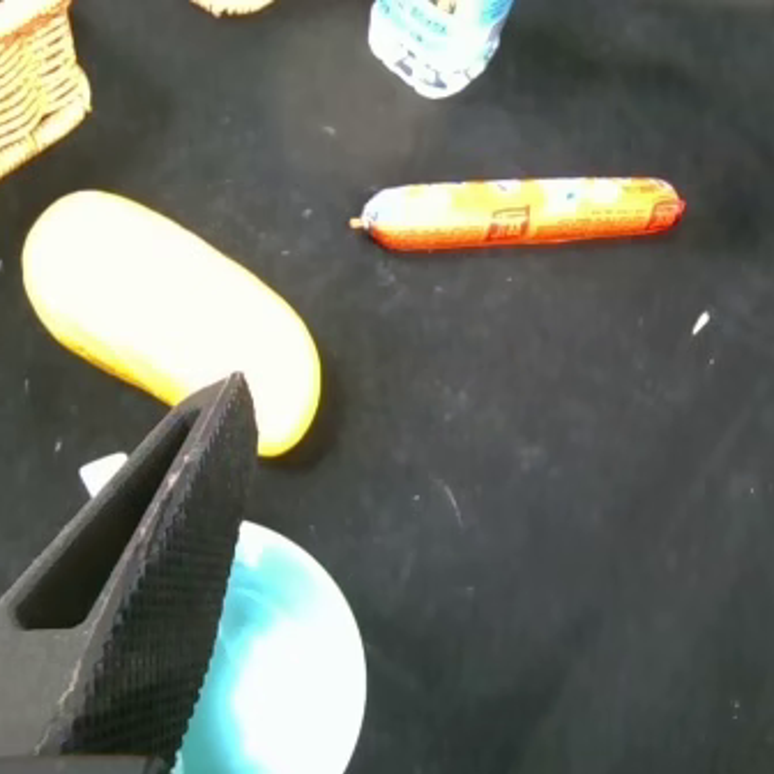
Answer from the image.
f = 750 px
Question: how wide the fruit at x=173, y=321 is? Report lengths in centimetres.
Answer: 5.5 cm

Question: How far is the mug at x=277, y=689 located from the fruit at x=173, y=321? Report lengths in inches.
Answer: 5.1 in

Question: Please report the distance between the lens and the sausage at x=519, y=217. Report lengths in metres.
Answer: 0.343 m

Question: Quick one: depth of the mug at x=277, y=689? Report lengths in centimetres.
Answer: 24.9 cm

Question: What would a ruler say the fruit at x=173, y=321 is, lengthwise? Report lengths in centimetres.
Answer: 11.3 cm

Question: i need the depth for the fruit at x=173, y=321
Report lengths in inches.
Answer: 10.0 in

